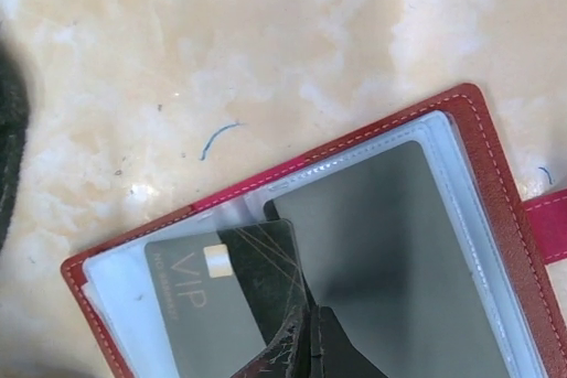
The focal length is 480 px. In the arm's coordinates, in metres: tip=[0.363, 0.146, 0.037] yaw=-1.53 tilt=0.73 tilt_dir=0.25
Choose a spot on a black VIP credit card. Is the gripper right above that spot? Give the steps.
Black VIP credit card: pixel (227, 279)
Going straight down, the gripper lands at: (325, 297)
Error right in the image ≈ -0.032 m
Error up in the image ≈ 0.007 m
Image right, in the arm's axes = (cos(yaw), sin(yaw)) = (cos(-1.53), sin(-1.53)) = (0.041, -0.999)
Image up, in the arm's axes = (-sin(yaw), cos(yaw)) = (0.999, 0.041)
Move = error right × image right + error up × image up = -0.032 × (0.041, -0.999) + 0.007 × (0.999, 0.041) = (0.006, 0.032) m
Target = tip + move = (0.363, 0.146) + (0.006, 0.032) = (0.369, 0.178) m
Distance to move = √(0.006² + 0.032²) = 0.033 m
Lined up (within 0.02 m)? 0.033 ≥ 0.02, so no
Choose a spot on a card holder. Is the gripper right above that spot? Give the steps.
Card holder: pixel (513, 235)
Going straight down, the gripper lands at: (325, 297)
Error right in the image ≈ 0.060 m
Error up in the image ≈ 0.025 m
Image right, in the arm's axes = (cos(yaw), sin(yaw)) = (cos(-1.53), sin(-1.53)) = (0.041, -0.999)
Image up, in the arm's axes = (-sin(yaw), cos(yaw)) = (0.999, 0.041)
Move = error right × image right + error up × image up = 0.060 × (0.041, -0.999) + 0.025 × (0.999, 0.041) = (0.027, -0.059) m
Target = tip + move = (0.363, 0.146) + (0.027, -0.059) = (0.390, 0.087) m
Distance to move = √(0.027² + (-0.059)²) = 0.065 m
Lined up (within 0.02 m)? 0.065 ≥ 0.02, so no
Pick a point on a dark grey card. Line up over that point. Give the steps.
Dark grey card: pixel (386, 270)
Going straight down, the gripper lands at: (325, 297)
Error right in the image ≈ 0.023 m
Error up in the image ≈ 0.012 m
Image right, in the arm's axes = (cos(yaw), sin(yaw)) = (cos(-1.53), sin(-1.53)) = (0.041, -0.999)
Image up, in the arm's axes = (-sin(yaw), cos(yaw)) = (0.999, 0.041)
Move = error right × image right + error up × image up = 0.023 × (0.041, -0.999) + 0.012 × (0.999, 0.041) = (0.013, -0.022) m
Target = tip + move = (0.363, 0.146) + (0.013, -0.022) = (0.376, 0.124) m
Distance to move = √(0.013² + (-0.022)²) = 0.026 m
Lined up before moving (within 0.02 m)? 0.026 ≥ 0.02, so no
